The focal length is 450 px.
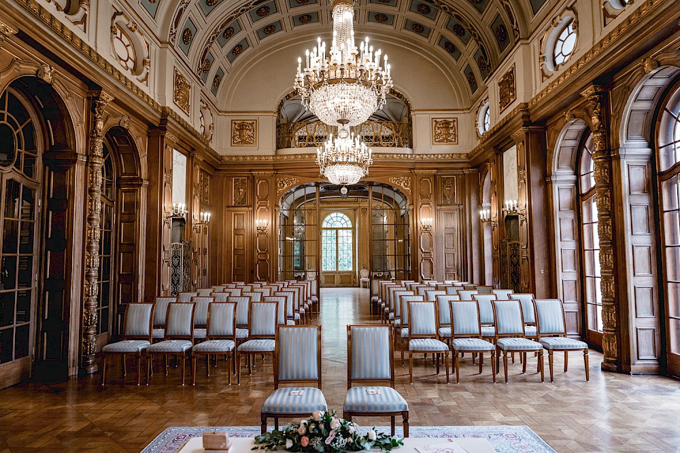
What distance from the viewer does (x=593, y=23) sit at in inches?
252

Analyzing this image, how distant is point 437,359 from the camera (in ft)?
18.6

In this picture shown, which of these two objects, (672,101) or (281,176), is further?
(281,176)

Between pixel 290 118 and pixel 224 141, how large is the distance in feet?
15.1

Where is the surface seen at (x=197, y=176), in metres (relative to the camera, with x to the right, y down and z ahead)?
(-3.48, -1.21, 10.88)

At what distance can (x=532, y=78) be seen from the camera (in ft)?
28.2

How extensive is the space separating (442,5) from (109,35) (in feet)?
24.4

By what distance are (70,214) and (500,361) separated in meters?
6.26

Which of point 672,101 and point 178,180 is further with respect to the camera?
point 178,180

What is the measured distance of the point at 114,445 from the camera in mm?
3516

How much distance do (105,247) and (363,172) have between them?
554 cm

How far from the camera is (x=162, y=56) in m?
8.72

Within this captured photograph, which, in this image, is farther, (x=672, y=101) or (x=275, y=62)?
(x=275, y=62)

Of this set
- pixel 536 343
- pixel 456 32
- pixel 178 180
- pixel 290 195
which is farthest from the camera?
pixel 290 195

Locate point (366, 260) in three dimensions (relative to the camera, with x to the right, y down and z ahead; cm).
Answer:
(134, 169, 2219)

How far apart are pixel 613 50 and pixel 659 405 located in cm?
421

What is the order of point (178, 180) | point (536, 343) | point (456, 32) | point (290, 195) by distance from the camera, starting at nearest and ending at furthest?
point (536, 343)
point (178, 180)
point (456, 32)
point (290, 195)

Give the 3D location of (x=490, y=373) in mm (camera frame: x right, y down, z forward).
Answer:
(1943, 1895, 5746)

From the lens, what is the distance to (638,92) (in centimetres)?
568

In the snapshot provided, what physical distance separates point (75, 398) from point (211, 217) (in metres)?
7.83

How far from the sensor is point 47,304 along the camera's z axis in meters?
5.79

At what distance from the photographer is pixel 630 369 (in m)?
5.64

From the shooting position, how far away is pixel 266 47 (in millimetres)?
12820
